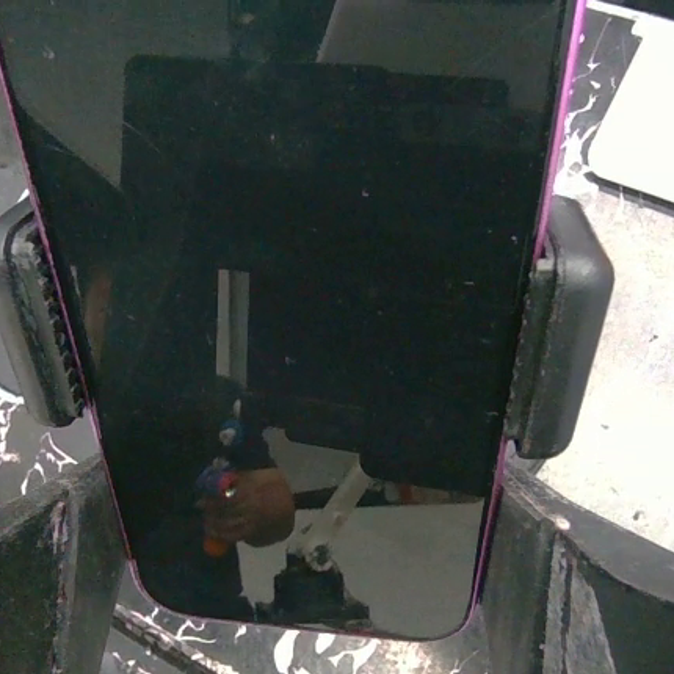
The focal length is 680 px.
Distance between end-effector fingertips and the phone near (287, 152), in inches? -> 3.0
